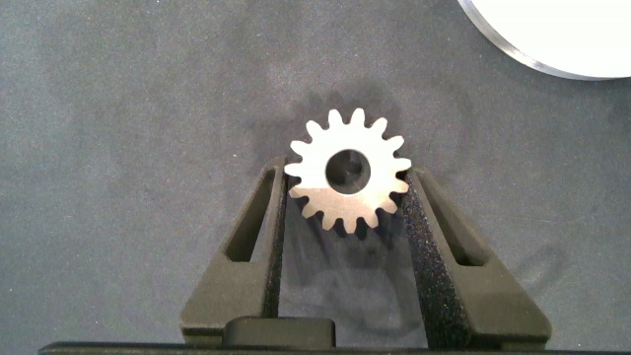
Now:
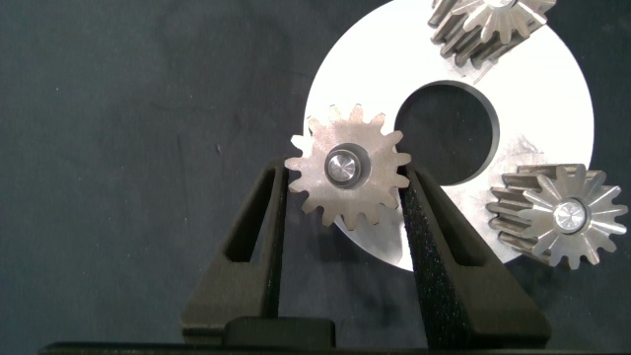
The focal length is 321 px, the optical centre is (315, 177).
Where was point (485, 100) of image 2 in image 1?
out of view
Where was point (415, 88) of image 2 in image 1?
out of view
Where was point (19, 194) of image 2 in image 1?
out of view
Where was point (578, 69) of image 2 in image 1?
out of view
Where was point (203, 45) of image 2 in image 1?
out of view
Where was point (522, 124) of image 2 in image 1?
out of view
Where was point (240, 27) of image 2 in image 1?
out of view
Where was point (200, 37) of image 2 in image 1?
out of view
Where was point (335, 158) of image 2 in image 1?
moved
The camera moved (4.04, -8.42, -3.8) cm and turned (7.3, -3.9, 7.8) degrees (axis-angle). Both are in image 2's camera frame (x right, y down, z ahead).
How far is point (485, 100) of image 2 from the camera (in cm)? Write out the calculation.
In image 1: out of view, so can't triangulate
Depth ≈ 15.5 cm
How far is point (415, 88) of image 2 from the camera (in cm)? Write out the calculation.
In image 1: out of view, so can't triangulate
Depth ≈ 15.4 cm
